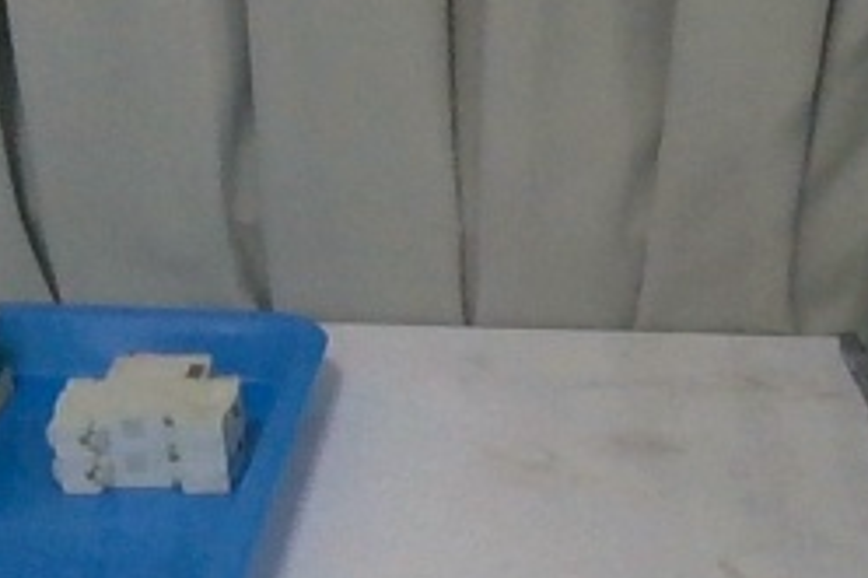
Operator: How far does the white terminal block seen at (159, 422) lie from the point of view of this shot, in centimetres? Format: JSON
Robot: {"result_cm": 60}
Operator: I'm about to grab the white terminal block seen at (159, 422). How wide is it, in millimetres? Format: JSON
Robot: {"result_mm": 82}
